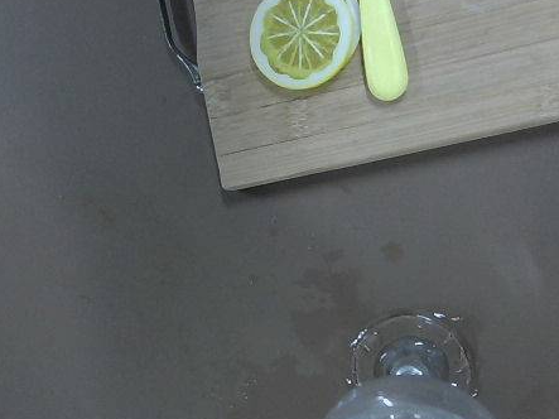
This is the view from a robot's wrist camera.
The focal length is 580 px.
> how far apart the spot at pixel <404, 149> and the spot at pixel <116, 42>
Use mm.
194 mm
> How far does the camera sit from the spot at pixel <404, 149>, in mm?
323 mm
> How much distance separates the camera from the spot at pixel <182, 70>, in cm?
37 cm
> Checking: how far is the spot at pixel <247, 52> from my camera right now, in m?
0.34 m
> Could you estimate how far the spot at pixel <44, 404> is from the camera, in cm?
39 cm
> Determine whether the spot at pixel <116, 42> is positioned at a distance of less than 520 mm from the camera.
yes
